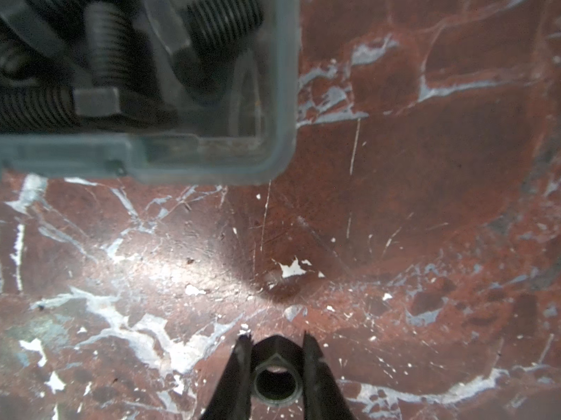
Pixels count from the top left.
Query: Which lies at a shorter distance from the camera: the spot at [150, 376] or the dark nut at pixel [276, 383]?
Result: the dark nut at pixel [276, 383]
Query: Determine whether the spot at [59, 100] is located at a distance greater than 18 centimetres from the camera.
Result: no
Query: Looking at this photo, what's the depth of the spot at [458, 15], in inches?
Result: about 3.7 inches
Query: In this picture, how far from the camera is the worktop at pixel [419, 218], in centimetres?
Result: about 11.4 centimetres
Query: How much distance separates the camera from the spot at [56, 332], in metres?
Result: about 0.117 metres
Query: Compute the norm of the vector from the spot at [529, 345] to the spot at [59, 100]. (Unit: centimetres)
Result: about 24.7 centimetres
